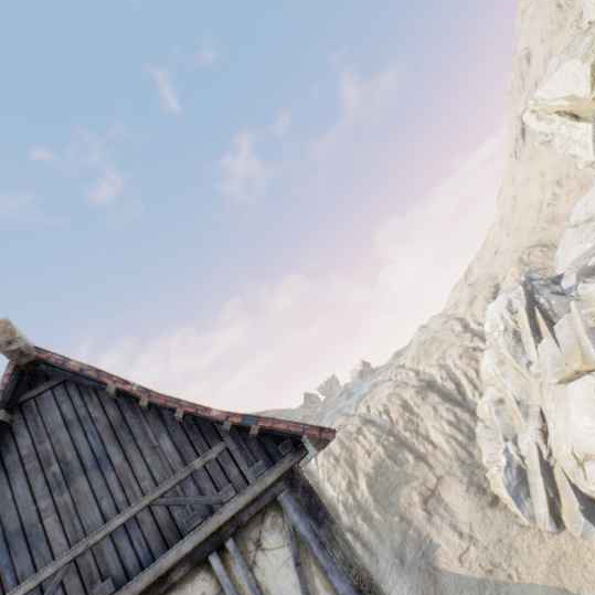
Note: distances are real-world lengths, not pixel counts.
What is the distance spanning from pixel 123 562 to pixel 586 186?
5509 cm

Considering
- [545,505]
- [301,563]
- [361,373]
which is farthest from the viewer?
[361,373]

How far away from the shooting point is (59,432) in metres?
4.00

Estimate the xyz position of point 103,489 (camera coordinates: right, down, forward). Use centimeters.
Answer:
(-210, 206, 379)

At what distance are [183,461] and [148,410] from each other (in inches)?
29.4

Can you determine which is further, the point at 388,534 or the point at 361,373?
the point at 361,373

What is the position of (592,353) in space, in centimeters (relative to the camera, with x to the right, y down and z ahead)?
(1733, 327, 2183)

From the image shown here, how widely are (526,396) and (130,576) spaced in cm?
2958

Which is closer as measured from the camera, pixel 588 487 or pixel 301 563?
pixel 301 563

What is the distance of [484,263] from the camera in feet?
216

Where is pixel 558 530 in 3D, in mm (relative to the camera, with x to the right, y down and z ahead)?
(13919, 12456, 20160)

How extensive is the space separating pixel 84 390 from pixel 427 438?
35141 mm

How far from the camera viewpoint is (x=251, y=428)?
4.13 meters

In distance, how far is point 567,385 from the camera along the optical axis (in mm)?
22482

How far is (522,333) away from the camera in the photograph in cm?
2726

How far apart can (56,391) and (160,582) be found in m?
2.40

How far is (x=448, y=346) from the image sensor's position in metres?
45.4

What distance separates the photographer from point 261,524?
4034mm

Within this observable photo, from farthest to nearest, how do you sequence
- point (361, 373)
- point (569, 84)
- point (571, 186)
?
point (361, 373) → point (571, 186) → point (569, 84)

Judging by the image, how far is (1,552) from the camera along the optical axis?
338 cm

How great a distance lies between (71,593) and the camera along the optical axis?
131 inches

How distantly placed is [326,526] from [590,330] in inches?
997

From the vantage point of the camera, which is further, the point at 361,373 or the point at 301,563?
the point at 361,373
